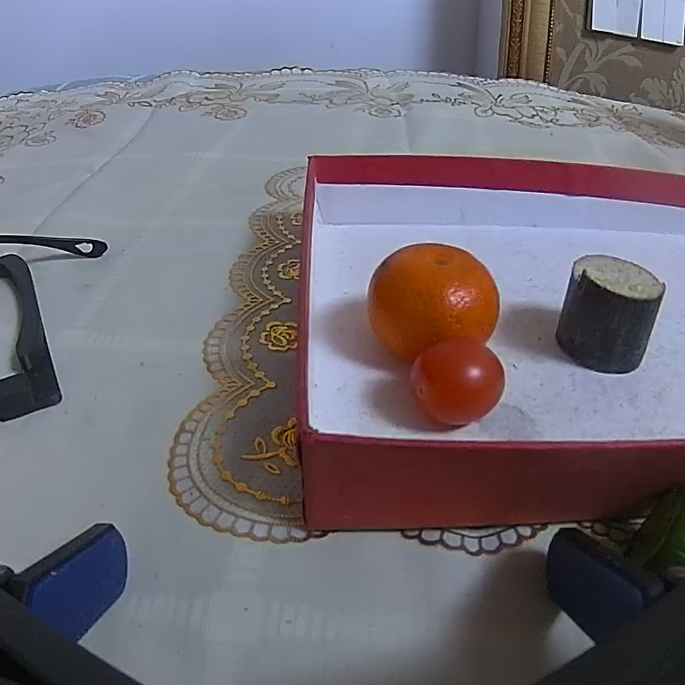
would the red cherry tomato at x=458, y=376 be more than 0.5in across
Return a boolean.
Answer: true
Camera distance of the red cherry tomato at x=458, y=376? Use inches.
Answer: Its depth is about 7in.
